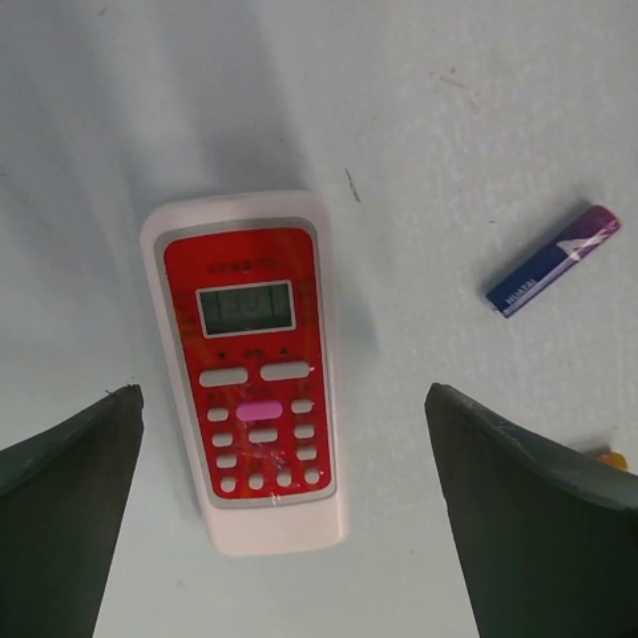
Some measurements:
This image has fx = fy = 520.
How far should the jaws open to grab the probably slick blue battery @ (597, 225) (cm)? 1.1 centimetres
